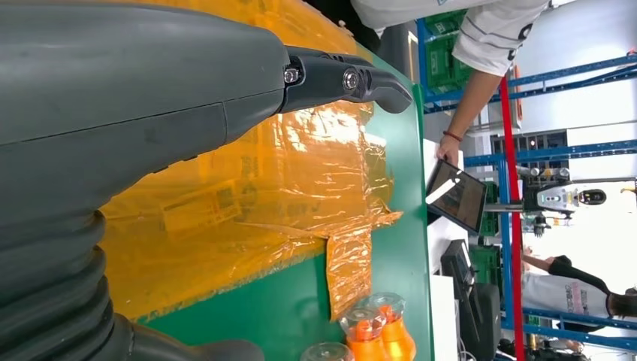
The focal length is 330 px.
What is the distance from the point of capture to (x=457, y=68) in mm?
2232

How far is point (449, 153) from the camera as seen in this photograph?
0.935 m

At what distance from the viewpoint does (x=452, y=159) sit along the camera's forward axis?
0.938 m

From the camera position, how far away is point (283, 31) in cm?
37.3

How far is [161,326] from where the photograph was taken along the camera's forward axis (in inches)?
9.71

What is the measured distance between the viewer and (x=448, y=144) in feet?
3.063
